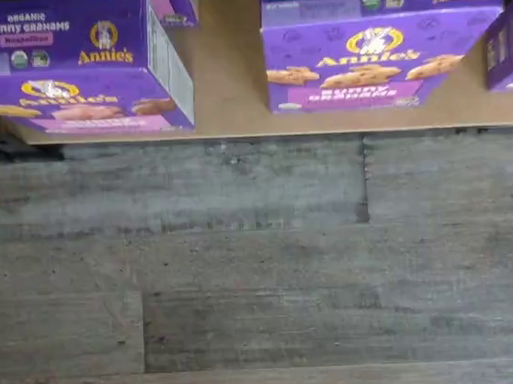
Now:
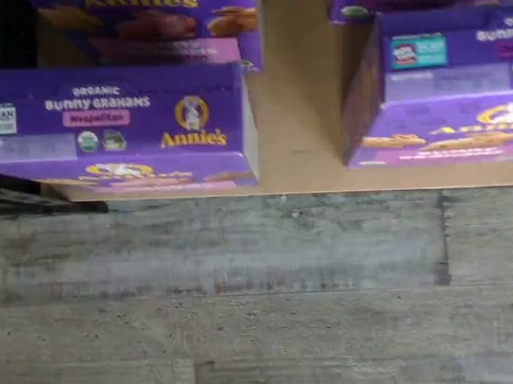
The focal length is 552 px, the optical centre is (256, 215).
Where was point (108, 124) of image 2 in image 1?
[35, 44]
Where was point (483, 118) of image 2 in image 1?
[351, 47]
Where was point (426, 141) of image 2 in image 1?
[320, 76]
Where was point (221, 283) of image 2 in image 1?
[166, 223]
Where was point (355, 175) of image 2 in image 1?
[280, 120]
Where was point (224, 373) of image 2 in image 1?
[169, 303]
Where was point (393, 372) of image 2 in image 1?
[318, 300]
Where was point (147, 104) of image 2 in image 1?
[67, 27]
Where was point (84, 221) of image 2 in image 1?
[42, 169]
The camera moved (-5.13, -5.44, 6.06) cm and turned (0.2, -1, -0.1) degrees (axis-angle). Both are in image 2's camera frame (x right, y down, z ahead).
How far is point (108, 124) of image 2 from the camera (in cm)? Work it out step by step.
In image 1: (35, 44)
Lens distortion: small
Corrected for the turn = (35, 44) rotated by (-0.2, 1, 0.1) degrees = (47, 47)
Disparity in y = 47 − 124 = -77 px
Pixels from centre = 47 − 215 = -168 px
Depth = (focal length × move down − pixels from centre × move ahead) ÷ disparity = (552 × (-5.44) − (-168) × 6.06) ÷ (-77) = (-3002.88 − (-1018.08)) ÷ (-77) = -1984.8 ÷ (-77) = 25.8 cm
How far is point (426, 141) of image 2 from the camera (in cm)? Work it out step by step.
In image 1: (320, 76)
Lens distortion: small
Corrected for the turn = (320, 76) rotated by (-0.2, 1, 0.1) degrees = (330, 78)
Disparity in x = 330 − 426 = -96 px
Pixels from centre = 330 − 256 = 74 px
Depth = (focal length × move right − pixels from centre × move ahead) ÷ disparity = (552 × (-5.13) − 74 × 6.06) ÷ (-96) = (-2831.76 − 448.44) ÷ (-96) = -3280.2 ÷ (-96) = 34.2 cm
